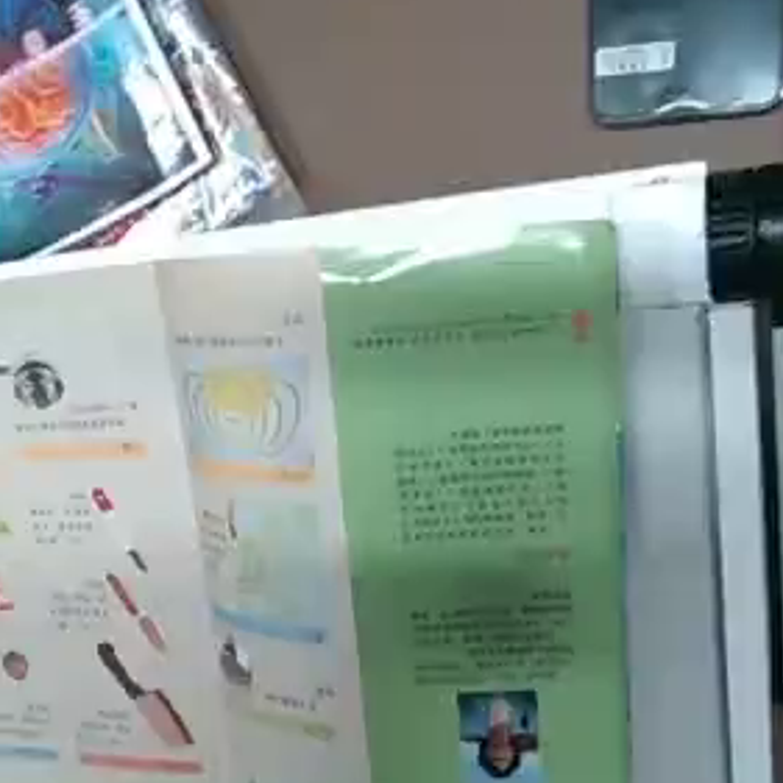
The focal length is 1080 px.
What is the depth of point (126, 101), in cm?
51.1
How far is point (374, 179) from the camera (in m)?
0.489
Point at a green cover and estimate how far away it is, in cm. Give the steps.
Pixel: (477, 360)
Edge pixels: (353, 584), (623, 568)
Size in the image = sqrt((623 - 353)^2 + (584 - 568)^2) = 270 px
Real size: about 8.6 cm
Distance from the camera = focal length * real size / size in the image = 1080 * 8.6 / 270 = 34.4 cm
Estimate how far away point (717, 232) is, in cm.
31.4
